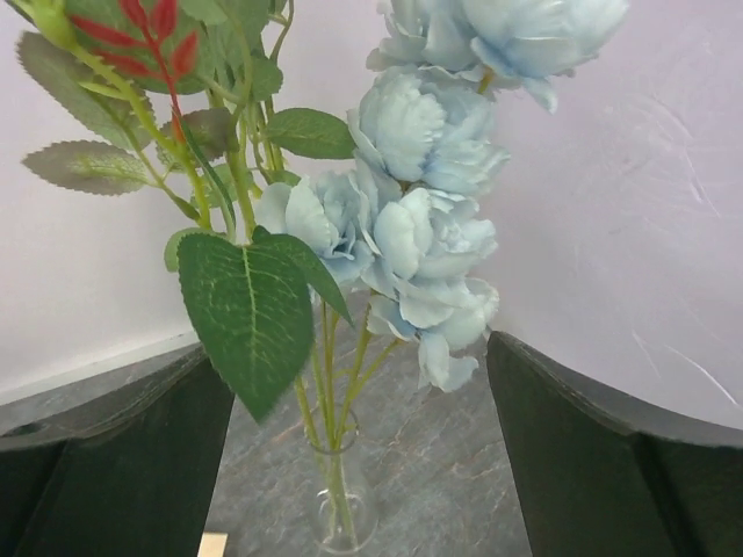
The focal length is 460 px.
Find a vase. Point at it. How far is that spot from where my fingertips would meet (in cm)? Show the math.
Where the fingertips would meet: pixel (363, 343), depth: about 14.9 cm
Vase: pixel (341, 504), depth: about 38.3 cm
Ahead = object depth - fingertip depth = 38.3 - 14.9 = 23.4 cm
Right of the fingertips: about -2.1 cm
Down from the fingertips: about 16.9 cm
Straight-line distance = sqrt(ahead^2 + right^2 + down^2) = sqrt(23.4^2 + (-2.1)^2 + 16.9^2) = 28.9 cm
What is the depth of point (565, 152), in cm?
43.9
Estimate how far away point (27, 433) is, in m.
0.073
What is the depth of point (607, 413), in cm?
8.1
